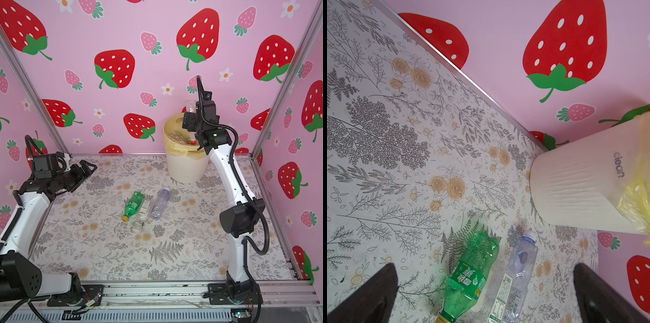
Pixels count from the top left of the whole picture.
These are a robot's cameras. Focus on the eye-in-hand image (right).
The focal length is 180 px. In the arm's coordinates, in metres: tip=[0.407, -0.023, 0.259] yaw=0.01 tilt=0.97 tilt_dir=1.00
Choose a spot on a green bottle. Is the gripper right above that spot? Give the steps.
Green bottle: at (473, 269)
Spot straight below the gripper: (383, 244)
Error right in the image ≈ 0.135 m
Error up in the image ≈ -0.039 m
Image right, in the arm's axes = (cos(yaw), sin(yaw)) = (cos(0.01), sin(0.01)) = (1.000, 0.010)
Image up, in the arm's axes = (-sin(yaw), cos(yaw)) = (-0.010, 1.000)
Move = error right · image right + error up · image up = 0.135 · (1.000, 0.010) + (-0.039) · (-0.010, 1.000) = (0.135, -0.038) m
New position = tip + move = (0.407, -0.023) + (0.135, -0.038) = (0.542, -0.061) m
Length of the move = √(0.135² + (-0.038)²) = 0.140 m
Lined up (within 0.02 m)? 0.140 ≥ 0.02, so no
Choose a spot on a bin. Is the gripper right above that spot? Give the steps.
Bin: at (571, 190)
Spot straight below the gripper: (383, 244)
Error right in the image ≈ 0.369 m
Error up in the image ≈ 0.103 m
Image right, in the arm's axes = (cos(yaw), sin(yaw)) = (cos(0.01), sin(0.01)) = (1.000, 0.010)
Image up, in the arm's axes = (-sin(yaw), cos(yaw)) = (-0.010, 1.000)
Move = error right · image right + error up · image up = 0.369 · (1.000, 0.010) + 0.103 · (-0.010, 1.000) = (0.368, 0.107) m
New position = tip + move = (0.407, -0.023) + (0.368, 0.107) = (0.775, 0.084) m
Length of the move = √(0.368² + 0.107²) = 0.383 m
Lined up (within 0.02 m)? 0.383 ≥ 0.02, so no
